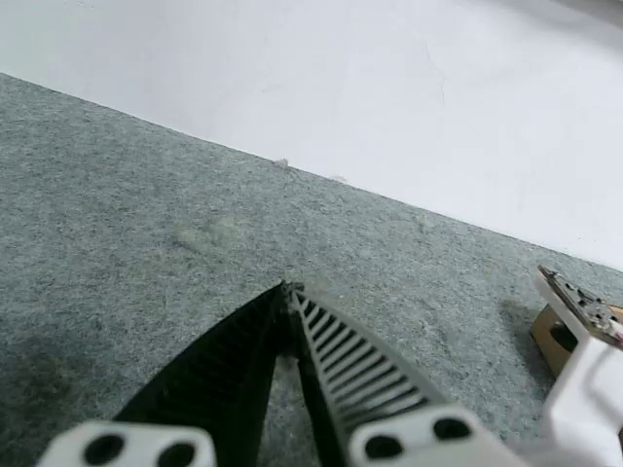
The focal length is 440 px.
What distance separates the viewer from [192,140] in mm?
440

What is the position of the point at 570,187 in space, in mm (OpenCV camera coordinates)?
(267, -48, 453)

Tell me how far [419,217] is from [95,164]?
30.7 cm

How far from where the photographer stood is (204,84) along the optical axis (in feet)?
1.381

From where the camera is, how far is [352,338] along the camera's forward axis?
0.102 m

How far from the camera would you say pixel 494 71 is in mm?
396

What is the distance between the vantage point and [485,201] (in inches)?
18.49

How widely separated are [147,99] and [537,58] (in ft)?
1.196

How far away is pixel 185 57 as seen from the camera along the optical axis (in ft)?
1.340

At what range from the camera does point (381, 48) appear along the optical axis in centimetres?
39.2

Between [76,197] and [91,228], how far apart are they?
0.118 ft

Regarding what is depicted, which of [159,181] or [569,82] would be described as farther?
[569,82]

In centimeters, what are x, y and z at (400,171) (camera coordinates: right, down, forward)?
(9.3, -6.5, 45.7)

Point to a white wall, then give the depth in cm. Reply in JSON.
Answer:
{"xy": [389, 87], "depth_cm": 41.0}

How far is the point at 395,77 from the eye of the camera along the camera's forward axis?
0.405 meters

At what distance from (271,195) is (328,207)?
56 mm

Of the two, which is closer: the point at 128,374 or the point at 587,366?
the point at 587,366

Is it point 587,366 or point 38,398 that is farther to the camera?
point 38,398
